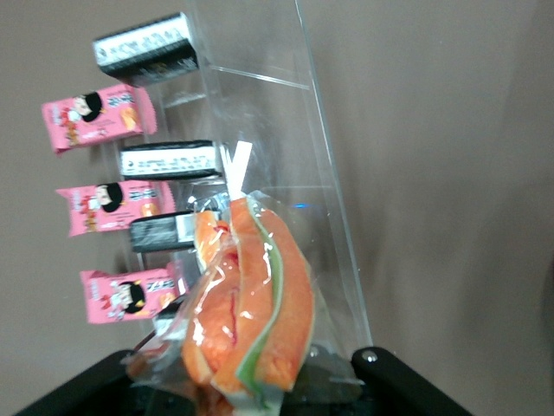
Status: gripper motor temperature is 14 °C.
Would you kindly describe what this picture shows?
A gripper is near a see-through tiered rack holding pink and black packets, with a bagged orange sandwich-like item in front of it.

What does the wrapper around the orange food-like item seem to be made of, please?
Clear plastic

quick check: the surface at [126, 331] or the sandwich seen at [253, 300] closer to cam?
The sandwich seen at [253, 300].

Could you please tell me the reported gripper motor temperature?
14 °C

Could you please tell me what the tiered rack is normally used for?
It is normally used for holding and displaying small items.

